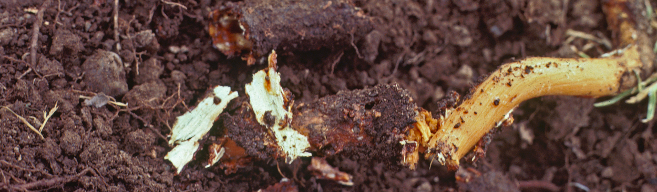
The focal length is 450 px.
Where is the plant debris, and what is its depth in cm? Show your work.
Location: (196, 125)
Endpoints: (171, 162), (225, 87)
Apparent span = √((225 - 171)² + (162 - 87)²) = 92 px
Actual span ≈ 3.1 cm
Distance = focal length · actual span / apparent span = 450 · 3.1 / 92 = 15.2 cm
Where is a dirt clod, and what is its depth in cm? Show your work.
Location: (105, 73)
Endpoints: (91, 55), (122, 94)
Apparent span = √((122 - 91)² + (94 - 55)²) = 50 px
Actual span ≈ 1.7 cm
Distance = focal length · actual span / apparent span = 450 · 1.7 / 50 = 15.3 cm
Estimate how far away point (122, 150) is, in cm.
14.3
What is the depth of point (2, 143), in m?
0.125
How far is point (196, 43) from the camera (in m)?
0.170
